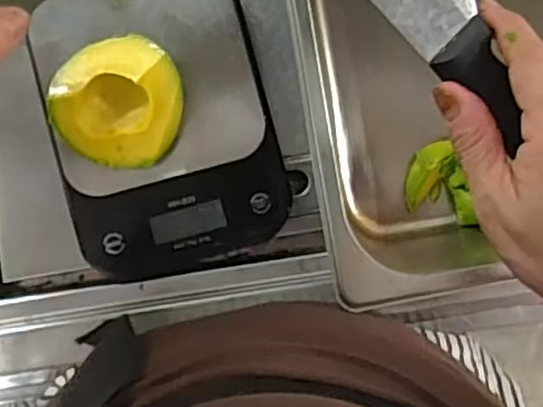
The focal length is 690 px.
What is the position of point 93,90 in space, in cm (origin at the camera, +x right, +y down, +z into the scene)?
(-10.8, -7.0, 42.5)

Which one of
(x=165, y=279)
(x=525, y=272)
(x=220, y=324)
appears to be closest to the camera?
(x=525, y=272)

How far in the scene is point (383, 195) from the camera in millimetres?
499

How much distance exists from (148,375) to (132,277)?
0.14 meters

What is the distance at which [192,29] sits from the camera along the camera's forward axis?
1.481 feet

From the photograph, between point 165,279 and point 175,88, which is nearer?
point 175,88

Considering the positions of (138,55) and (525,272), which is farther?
(138,55)

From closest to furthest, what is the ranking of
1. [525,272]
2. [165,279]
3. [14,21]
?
[525,272] → [14,21] → [165,279]

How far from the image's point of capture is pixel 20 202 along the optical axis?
0.50m

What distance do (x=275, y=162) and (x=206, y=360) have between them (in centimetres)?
16.2

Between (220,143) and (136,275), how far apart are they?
106mm

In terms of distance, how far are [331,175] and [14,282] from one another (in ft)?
0.80

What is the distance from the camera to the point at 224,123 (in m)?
0.46

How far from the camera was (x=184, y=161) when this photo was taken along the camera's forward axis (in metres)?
0.46

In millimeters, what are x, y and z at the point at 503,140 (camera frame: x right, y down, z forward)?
(97, -26, 286)

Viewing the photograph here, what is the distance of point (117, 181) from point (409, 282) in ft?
0.65

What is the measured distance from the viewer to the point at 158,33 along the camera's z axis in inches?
17.73

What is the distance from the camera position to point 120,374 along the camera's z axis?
352 millimetres

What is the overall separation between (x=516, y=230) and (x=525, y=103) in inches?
2.01

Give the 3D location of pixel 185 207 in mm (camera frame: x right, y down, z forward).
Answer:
(-57, 2, 474)

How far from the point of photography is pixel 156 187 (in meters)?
0.47

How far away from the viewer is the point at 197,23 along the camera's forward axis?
1.482ft

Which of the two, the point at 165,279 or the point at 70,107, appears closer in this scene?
the point at 70,107
